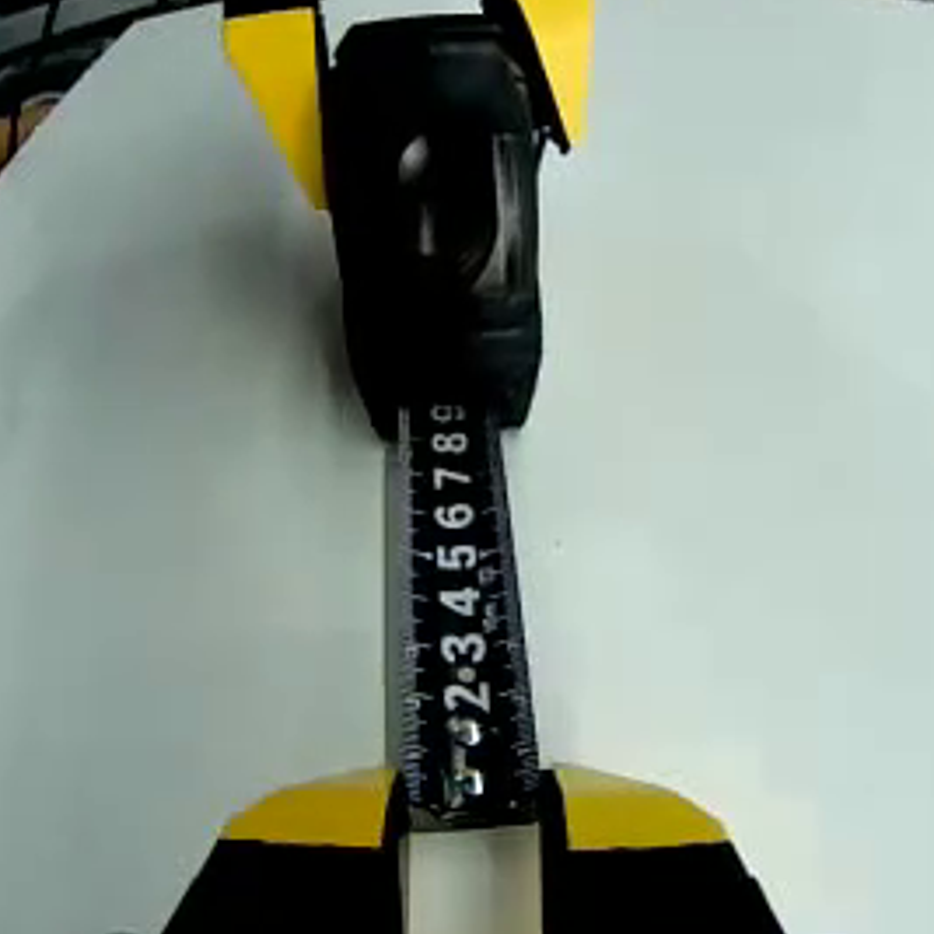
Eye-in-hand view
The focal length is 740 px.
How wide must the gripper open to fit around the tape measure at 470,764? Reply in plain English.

To grasp the tape measure at 470,764, the gripper must open about 2.2cm.

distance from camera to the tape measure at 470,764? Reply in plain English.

The camera sees the tape measure at 470,764 at a depth of 11.4cm.

